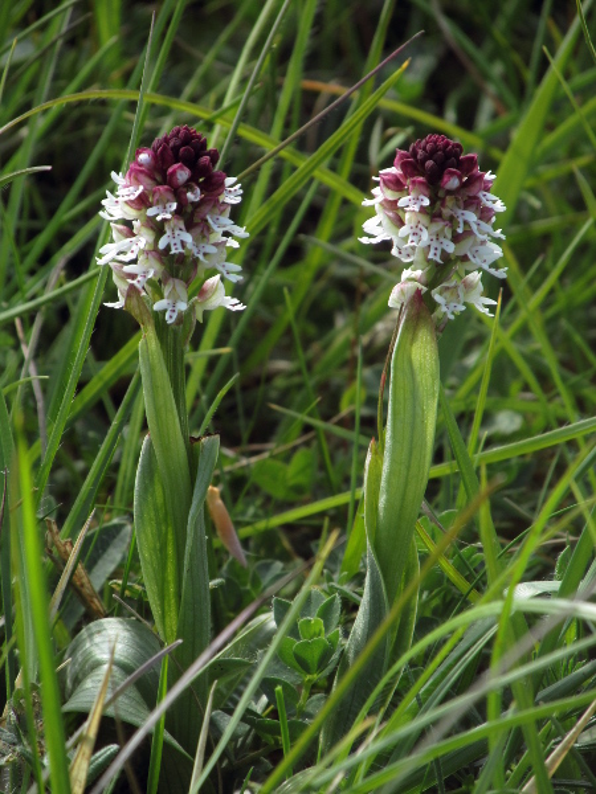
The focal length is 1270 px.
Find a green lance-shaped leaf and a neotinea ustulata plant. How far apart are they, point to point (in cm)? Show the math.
Green lance-shaped leaf: pixel (160, 446), depth: about 20.5 cm
Neotinea ustulata plant: pixel (167, 311), depth: about 19.9 cm
Gap in the image plane: about 2.1 cm
Depth gap = 20.5 - 19.9 = 0.6 cm
Total distance = sqrt(gap in the image plane^2 + depth gap^2) = sqrt(2.1^2 + 0.6^2) = 2.2 cm
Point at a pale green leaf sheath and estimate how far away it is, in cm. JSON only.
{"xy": [405, 441], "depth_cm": 20.4}
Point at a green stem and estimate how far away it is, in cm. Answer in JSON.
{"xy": [176, 376], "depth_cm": 20.9}
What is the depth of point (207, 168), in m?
0.200
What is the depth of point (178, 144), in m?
0.200
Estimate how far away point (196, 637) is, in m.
0.210
